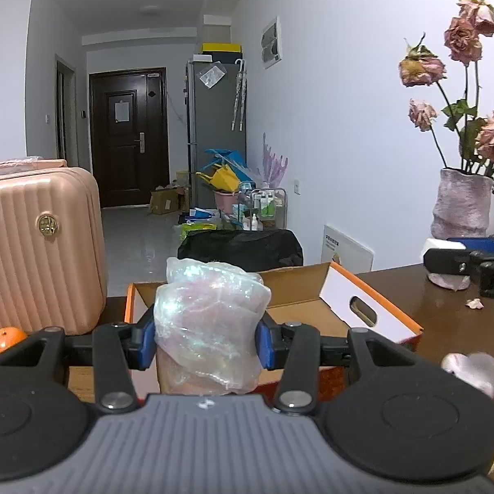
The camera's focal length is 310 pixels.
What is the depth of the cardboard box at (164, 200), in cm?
437.3
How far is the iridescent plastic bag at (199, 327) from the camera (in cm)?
12.4
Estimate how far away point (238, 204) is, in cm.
231.9
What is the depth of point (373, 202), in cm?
108.9
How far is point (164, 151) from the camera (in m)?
4.523
